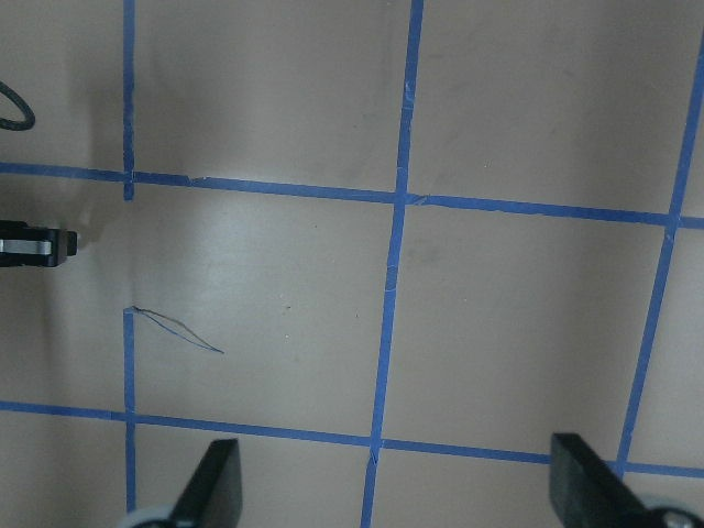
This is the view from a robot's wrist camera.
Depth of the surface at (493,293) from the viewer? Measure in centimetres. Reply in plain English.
The surface at (493,293) is at a depth of 46.8 centimetres.
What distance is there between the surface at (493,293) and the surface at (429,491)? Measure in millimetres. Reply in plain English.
The distance separating the surface at (493,293) and the surface at (429,491) is roughly 212 millimetres.
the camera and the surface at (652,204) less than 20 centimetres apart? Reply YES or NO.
NO
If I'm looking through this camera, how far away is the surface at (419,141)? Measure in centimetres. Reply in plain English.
The distance between the lens and the surface at (419,141) is 44.4 centimetres.
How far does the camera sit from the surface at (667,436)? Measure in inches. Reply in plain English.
The distance between the lens and the surface at (667,436) is 19.2 inches.
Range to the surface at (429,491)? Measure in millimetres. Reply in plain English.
Relative to the camera, the surface at (429,491) sits at a depth of 512 millimetres.
